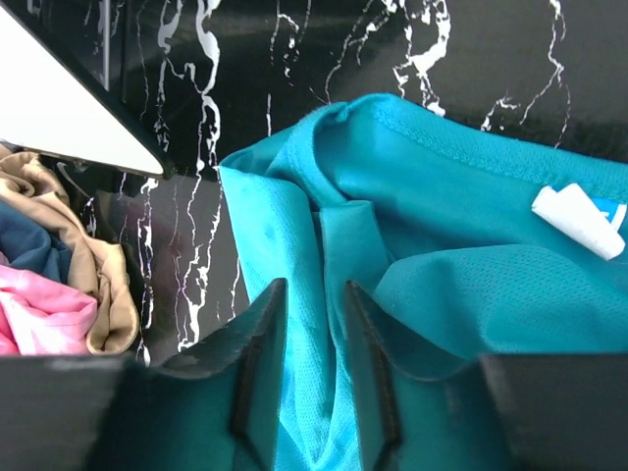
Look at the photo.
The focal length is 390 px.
Find the depth of the tan t-shirt near column 99, row 285. Round it.
=> Looks like 12 in.
Find the depth of the spot at pixel column 504, row 182. Round it.
=> Looks like 5 in.
Find the depth of the spot at pixel column 3, row 273. Round it.
=> Looks like 11 in.
Find the depth of the spot at pixel column 565, row 99. Round it.
=> Looks like 5 in.
